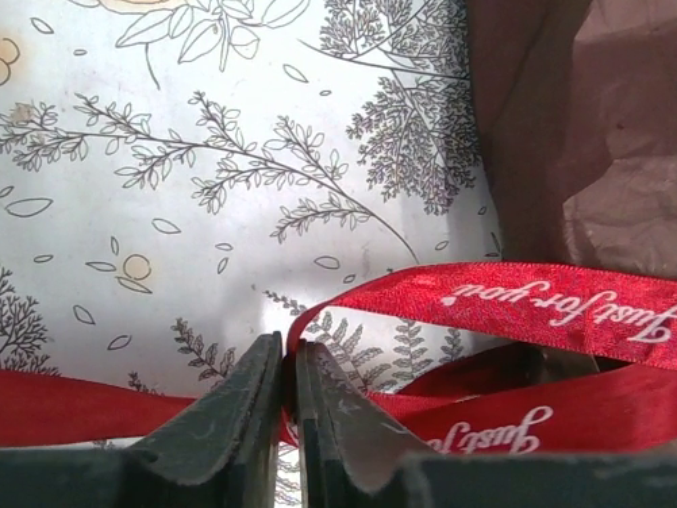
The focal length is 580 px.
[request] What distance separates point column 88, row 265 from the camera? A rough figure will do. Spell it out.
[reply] Fifteen centimetres.
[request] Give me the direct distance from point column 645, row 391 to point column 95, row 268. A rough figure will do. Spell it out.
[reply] Sixteen centimetres.
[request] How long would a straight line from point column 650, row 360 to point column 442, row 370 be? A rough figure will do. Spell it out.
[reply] Six centimetres.
